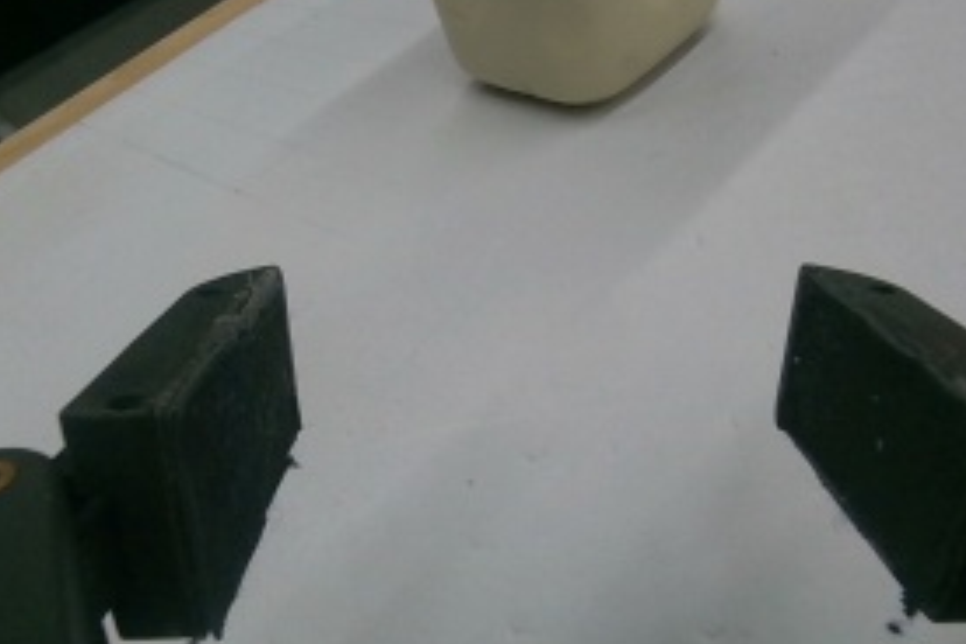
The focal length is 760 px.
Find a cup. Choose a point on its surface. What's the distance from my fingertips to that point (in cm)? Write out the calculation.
Where the fingertips would meet: at (535, 336), depth ≈ 10.8 cm
Cup: at (572, 15), depth ≈ 22.9 cm
Ahead = object depth − fingertip depth = 22.9 − 10.8 = 12.1 cm
Right of the fingertips ≈ 1.7 cm
Down from the fingertips ≈ -10.2 cm
Total distance = √(ahead² + right² + down²) = √(12.1² + 1.7² + (-10.2)²) = 15.9 cm
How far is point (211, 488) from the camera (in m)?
0.08
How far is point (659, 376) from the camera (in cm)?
17.8
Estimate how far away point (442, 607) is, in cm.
15.3
